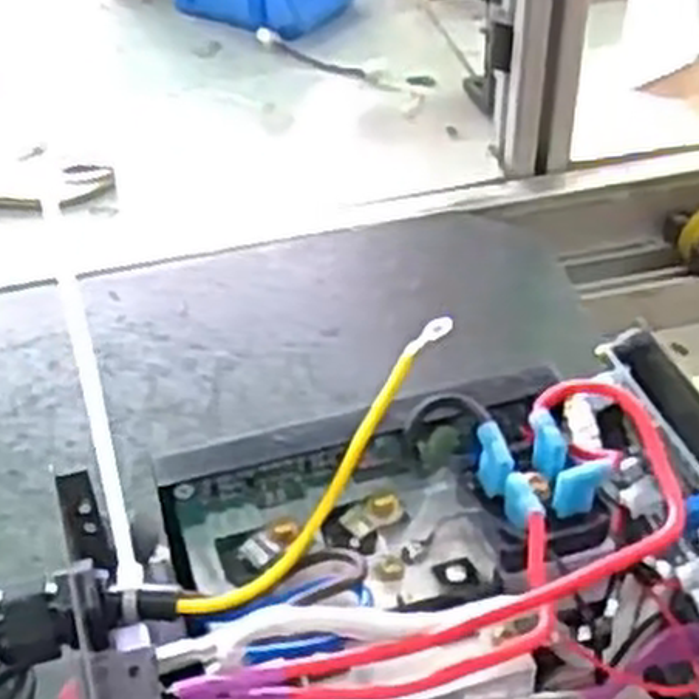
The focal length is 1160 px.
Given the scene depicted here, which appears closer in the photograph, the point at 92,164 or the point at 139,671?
the point at 139,671

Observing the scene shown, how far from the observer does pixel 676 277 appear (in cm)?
74.4

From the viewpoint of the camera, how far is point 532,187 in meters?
0.74

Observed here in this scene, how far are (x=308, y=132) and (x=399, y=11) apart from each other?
0.527 feet

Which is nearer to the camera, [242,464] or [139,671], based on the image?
[139,671]

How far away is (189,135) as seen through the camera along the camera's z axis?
0.81 meters

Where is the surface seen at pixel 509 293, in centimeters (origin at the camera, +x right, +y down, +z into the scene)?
(9.0, -3.1, 66.7)

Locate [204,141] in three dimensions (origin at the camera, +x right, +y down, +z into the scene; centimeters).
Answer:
(-10.0, -14.2, 80.9)

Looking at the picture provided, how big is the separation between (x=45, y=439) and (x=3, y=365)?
2.60 inches

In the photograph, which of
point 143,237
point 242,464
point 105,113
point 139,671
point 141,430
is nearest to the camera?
point 139,671

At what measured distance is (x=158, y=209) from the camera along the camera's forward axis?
746 mm

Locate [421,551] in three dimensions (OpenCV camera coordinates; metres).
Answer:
(0.021, 0.059, 0.339)

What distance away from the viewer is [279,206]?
77.0 centimetres

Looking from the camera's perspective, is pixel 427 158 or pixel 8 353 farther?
pixel 427 158

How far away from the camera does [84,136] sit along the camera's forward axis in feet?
2.61

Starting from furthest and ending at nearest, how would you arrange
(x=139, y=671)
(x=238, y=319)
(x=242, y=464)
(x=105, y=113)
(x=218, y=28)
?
(x=218, y=28) → (x=105, y=113) → (x=238, y=319) → (x=242, y=464) → (x=139, y=671)

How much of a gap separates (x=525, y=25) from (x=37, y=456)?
36.9 centimetres

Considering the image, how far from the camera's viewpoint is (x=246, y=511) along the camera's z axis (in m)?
0.35

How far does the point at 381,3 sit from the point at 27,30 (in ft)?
0.91

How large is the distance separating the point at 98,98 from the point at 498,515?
1.927 feet

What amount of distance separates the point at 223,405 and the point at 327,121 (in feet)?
1.04

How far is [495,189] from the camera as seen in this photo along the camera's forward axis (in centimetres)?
73.6

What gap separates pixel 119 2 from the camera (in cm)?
95.3
